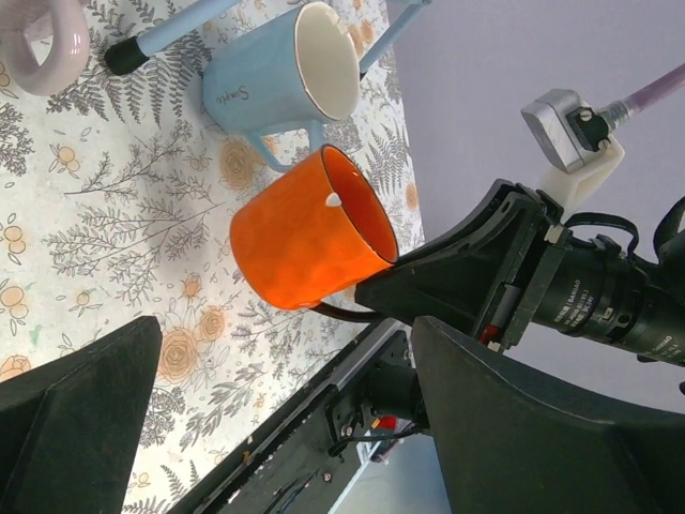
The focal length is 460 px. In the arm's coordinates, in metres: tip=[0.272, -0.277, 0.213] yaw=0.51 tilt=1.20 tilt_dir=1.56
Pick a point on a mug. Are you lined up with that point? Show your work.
Mug: at (282, 75)
Going straight down, the gripper lands at: (26, 306)
Error right in the picture ~ 0.117 m
Error up in the picture ~ 0.157 m
Picture right, in the arm's axes = (cos(yaw), sin(yaw)) = (cos(0.51), sin(0.51)) = (0.873, 0.488)
Picture up, in the arm's axes = (-sin(yaw), cos(yaw)) = (-0.488, 0.873)
Move = error right * picture right + error up * picture up = 0.117 * (0.873, 0.488) + 0.157 * (-0.488, 0.873) = (0.026, 0.194) m
Goal = tip + move = (0.272, -0.277) + (0.026, 0.194) = (0.298, -0.083) m
Distance to move = sqrt(0.026**2 + 0.194**2) = 0.196 m
Lined up (within 0.02 m)? 0.196 >= 0.02, so no
